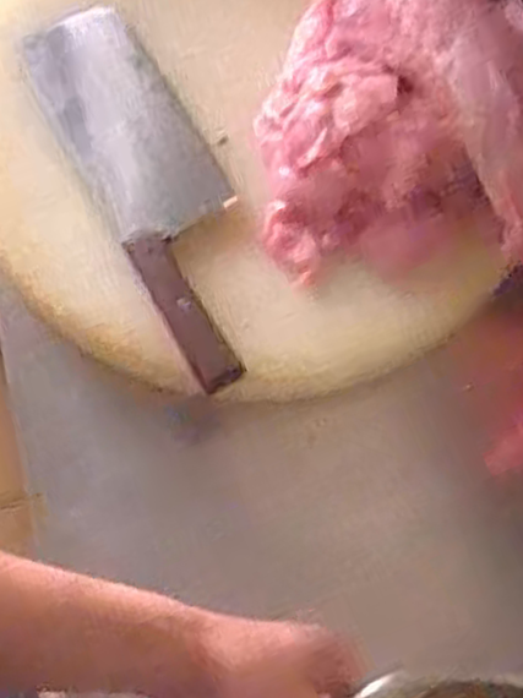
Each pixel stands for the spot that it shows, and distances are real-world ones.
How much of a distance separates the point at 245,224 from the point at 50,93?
0.548 feet

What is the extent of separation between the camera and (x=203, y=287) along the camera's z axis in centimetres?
64.2

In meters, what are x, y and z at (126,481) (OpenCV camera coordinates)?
(-0.092, 0.090, 0.641)

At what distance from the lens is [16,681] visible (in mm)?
415

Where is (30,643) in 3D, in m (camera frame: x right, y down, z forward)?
(-0.102, 0.130, 0.408)

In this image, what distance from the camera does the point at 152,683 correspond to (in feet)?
1.430

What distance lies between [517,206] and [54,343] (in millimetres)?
316

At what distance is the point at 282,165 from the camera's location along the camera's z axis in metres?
0.634

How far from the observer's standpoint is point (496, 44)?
2.066 ft

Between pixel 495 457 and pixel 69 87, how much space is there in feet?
1.269

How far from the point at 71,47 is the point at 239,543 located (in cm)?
36.7

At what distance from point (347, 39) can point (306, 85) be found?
0.042m

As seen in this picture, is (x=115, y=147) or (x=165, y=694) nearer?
(x=165, y=694)

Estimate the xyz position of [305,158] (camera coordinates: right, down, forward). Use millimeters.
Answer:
(27, -120, 622)

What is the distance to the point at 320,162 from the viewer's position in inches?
24.53

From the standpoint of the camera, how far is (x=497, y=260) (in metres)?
0.638

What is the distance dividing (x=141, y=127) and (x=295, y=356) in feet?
0.622

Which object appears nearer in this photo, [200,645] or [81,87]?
[200,645]

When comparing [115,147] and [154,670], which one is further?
[115,147]

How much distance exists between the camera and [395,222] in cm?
63.3

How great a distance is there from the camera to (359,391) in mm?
661
